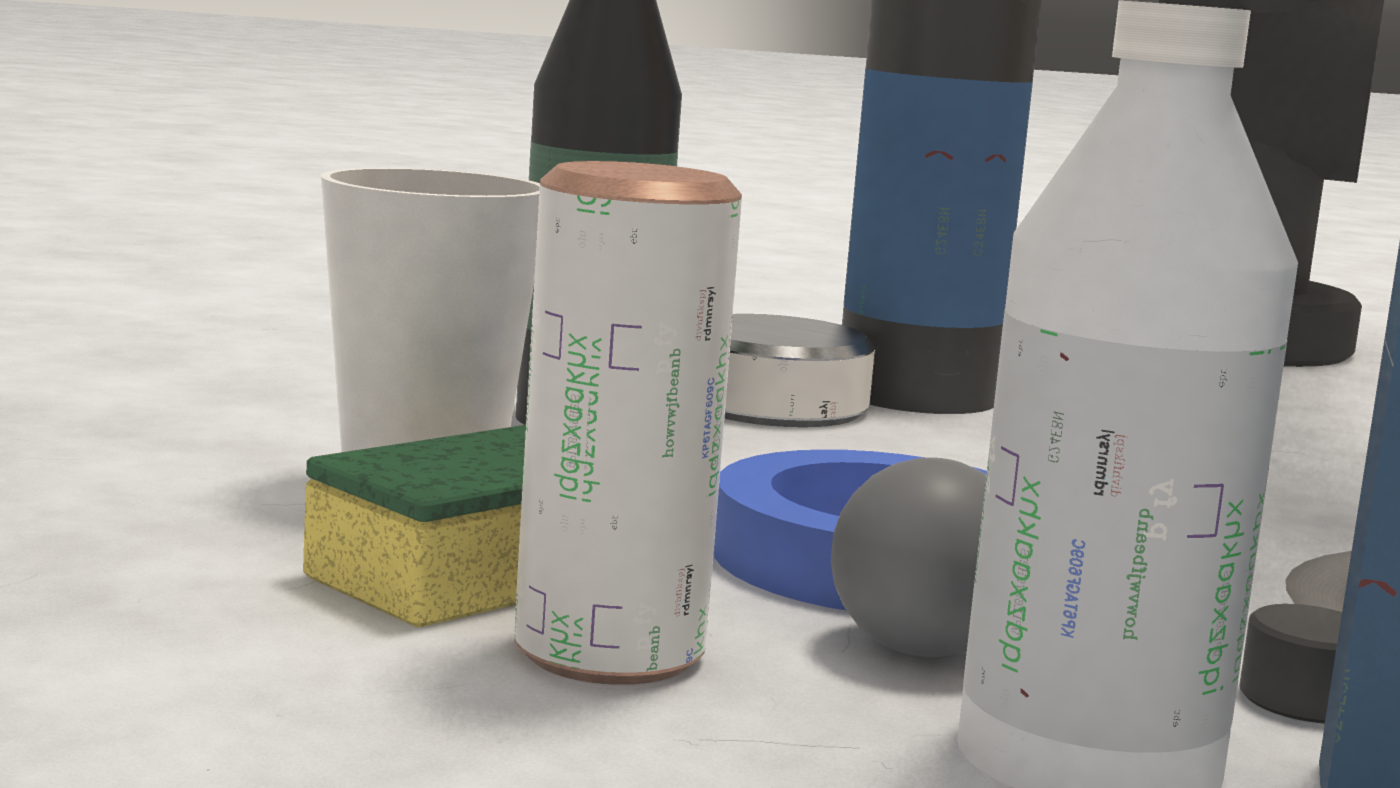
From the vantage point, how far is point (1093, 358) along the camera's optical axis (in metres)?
0.432

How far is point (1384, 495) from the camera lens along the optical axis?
1.423 ft

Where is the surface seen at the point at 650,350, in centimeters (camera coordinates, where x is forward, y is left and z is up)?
(48.3, 1.3, 1.1)

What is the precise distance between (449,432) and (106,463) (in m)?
0.135

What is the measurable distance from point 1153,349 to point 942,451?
368mm

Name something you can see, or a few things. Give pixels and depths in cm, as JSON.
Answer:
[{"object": "ball", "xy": [912, 555], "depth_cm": 51.7}, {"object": "can", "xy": [625, 418], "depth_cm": 48.6}]

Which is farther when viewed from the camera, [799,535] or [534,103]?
[534,103]

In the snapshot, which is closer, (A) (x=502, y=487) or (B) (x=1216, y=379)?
(B) (x=1216, y=379)

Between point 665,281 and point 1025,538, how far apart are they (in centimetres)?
11.0

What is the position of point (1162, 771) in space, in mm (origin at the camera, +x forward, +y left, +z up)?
(450, -109, -89)

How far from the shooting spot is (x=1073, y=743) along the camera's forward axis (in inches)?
17.69

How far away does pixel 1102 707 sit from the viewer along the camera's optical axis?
446mm

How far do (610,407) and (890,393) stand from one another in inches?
15.54

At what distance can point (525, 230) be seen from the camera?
634 mm

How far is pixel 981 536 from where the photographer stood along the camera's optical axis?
47.1 centimetres

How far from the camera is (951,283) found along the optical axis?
0.851m

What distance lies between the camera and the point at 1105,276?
0.428 meters
